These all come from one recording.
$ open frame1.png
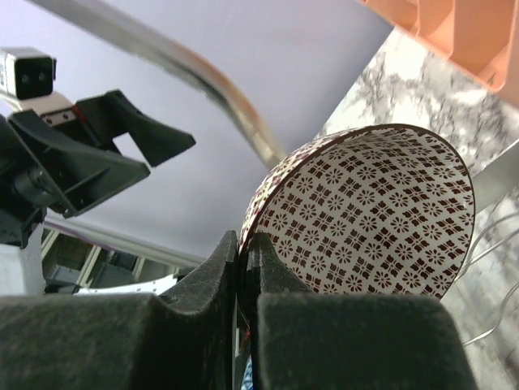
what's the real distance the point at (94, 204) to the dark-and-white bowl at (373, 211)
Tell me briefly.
0.248 m

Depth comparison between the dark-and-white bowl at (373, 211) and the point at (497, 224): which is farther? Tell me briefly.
It would be the point at (497, 224).

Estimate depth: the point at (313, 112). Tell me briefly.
Estimated at 0.637 m.

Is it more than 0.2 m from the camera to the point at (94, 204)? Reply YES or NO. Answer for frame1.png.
YES

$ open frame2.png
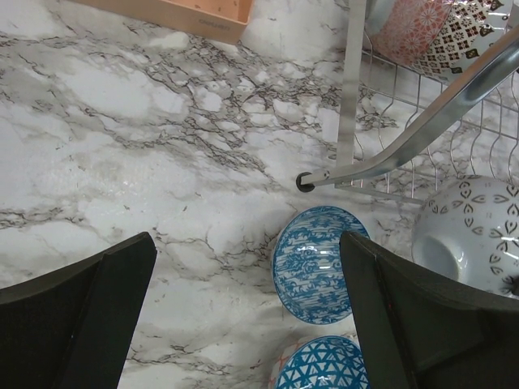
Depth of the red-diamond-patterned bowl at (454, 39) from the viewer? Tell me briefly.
It's about 0.310 m away.

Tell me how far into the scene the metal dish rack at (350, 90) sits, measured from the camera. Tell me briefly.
Maybe 0.293 m.

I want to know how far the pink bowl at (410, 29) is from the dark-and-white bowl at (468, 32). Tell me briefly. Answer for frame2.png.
They're about 0.058 m apart.

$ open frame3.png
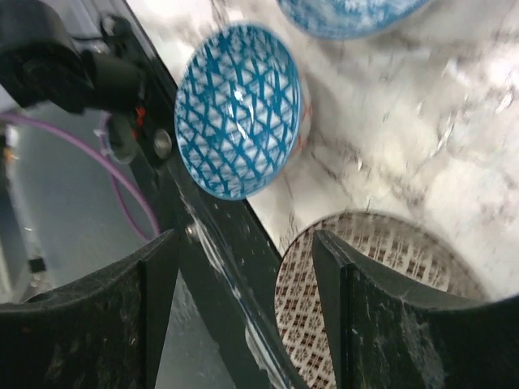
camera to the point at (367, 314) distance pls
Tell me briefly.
Approximately 0.077 m.

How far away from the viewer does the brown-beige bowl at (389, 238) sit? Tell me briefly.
Looks like 0.193 m.

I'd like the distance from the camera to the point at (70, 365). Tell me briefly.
The depth is 0.062 m.

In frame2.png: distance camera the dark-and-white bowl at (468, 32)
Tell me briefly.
It's roughly 0.307 m from the lens.

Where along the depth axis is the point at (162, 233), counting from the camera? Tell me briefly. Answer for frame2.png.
Close to 0.318 m.

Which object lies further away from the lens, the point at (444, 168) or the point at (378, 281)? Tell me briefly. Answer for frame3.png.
The point at (444, 168) is the farther one.

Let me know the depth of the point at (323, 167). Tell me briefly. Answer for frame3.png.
The camera is 0.239 m from the point at (323, 167).

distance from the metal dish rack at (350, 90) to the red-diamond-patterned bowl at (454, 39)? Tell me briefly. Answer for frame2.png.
0.123 m or so.

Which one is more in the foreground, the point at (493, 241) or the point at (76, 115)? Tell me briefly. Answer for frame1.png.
The point at (493, 241) is in front.

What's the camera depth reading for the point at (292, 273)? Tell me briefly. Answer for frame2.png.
Roughly 0.356 m.

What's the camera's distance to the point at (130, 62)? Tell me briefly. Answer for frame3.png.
Around 0.358 m.

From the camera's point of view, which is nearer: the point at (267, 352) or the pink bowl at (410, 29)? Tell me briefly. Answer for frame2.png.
Going with the pink bowl at (410, 29).

